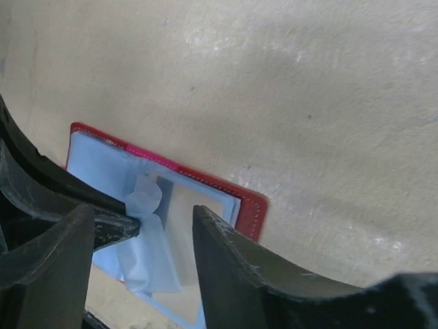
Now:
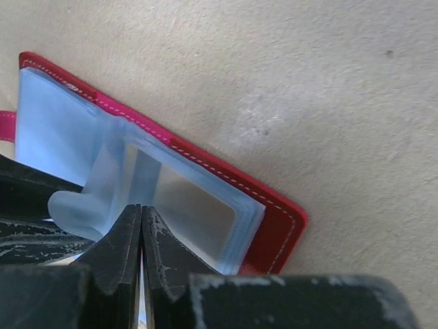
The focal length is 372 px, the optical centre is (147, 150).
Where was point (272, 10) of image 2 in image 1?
[246, 95]
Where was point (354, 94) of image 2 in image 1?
[295, 140]
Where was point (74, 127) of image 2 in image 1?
[119, 175]
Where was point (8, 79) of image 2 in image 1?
[65, 145]
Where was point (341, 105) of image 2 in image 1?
[289, 147]
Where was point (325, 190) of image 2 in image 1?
[287, 200]
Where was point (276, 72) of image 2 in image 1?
[251, 130]
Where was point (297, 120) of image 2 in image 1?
[266, 157]
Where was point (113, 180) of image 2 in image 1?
[148, 208]
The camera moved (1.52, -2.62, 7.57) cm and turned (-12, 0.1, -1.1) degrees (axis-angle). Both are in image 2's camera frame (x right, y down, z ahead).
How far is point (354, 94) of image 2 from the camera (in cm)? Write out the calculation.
Match in image 1: (295, 140)
Lens distortion: small
Without the rotation = (295, 140) rotated by (12, -0.1, 1.1) degrees = (299, 63)
Shift in x = 299 - 354 = -55 px
Pixels from centre = 299 - 147 = 152 px
Depth = (focal length · move right - pixels from centre · move ahead) / shift = (372 · 1.52 - 152 · 7.57) / (-55) = (565.44 - 1150.64) / (-55) = -585.2 / (-55) = 10.6 cm
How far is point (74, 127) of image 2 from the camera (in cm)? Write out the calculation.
Match in image 1: (119, 175)
Lens distortion: small
Without the rotation = (119, 175) rotated by (12, -0.1, 1.1) degrees = (118, 96)
Shift in x = 118 - 74 = 44 px
Pixels from centre = 118 - 147 = -29 px
Depth = (focal length · move right - pixels from centre · move ahead) / shift = (372 · 1.52 - (-29) · 7.57) / 44 = (565.44 - (-219.53)) / 44 = 784.97 / 44 = 17.8 cm
